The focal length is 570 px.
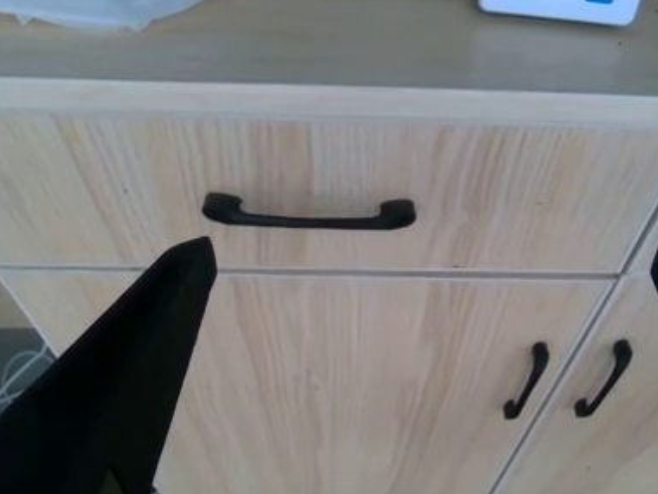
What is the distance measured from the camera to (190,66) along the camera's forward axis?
0.295 meters

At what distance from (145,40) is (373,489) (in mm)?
600

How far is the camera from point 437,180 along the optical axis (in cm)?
31.4

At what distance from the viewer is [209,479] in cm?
69.9

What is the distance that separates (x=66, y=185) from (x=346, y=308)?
189 mm

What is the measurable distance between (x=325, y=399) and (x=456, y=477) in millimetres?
264

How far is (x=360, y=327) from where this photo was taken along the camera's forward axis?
430 millimetres

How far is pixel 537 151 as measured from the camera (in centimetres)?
29.6

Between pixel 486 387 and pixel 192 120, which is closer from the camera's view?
pixel 192 120

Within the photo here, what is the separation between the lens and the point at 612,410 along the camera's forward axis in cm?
53.0

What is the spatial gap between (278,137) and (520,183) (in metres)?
0.133

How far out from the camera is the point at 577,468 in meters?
0.652

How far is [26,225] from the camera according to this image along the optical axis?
36.1 centimetres

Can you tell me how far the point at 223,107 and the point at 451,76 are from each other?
4.41 inches

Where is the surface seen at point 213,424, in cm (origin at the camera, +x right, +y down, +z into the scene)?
(-11.1, 17.5, 57.5)

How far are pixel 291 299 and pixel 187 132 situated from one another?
14.9 centimetres

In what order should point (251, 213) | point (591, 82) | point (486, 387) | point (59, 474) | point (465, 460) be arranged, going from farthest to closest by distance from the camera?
point (465, 460) → point (486, 387) → point (251, 213) → point (591, 82) → point (59, 474)

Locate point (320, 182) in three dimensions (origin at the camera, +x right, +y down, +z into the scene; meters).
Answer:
(-0.003, -0.035, 0.320)

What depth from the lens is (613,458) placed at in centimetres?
62.7

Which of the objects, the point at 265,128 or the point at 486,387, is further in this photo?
the point at 486,387

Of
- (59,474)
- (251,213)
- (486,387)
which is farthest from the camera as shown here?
(486,387)

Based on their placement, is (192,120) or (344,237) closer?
(192,120)

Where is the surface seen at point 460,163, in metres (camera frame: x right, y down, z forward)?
(0.071, -0.044, 0.305)
